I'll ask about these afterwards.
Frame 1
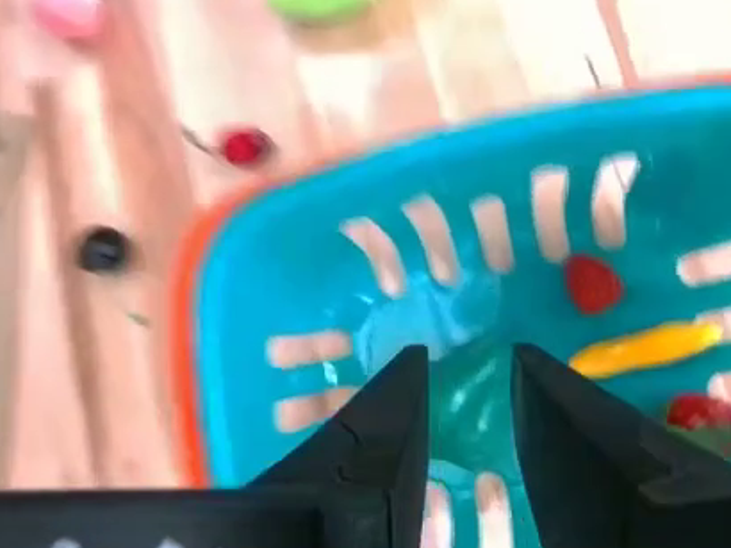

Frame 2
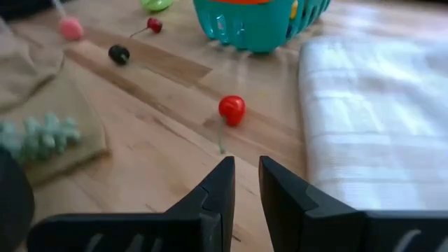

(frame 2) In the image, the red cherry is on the left.
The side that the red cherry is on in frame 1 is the right.
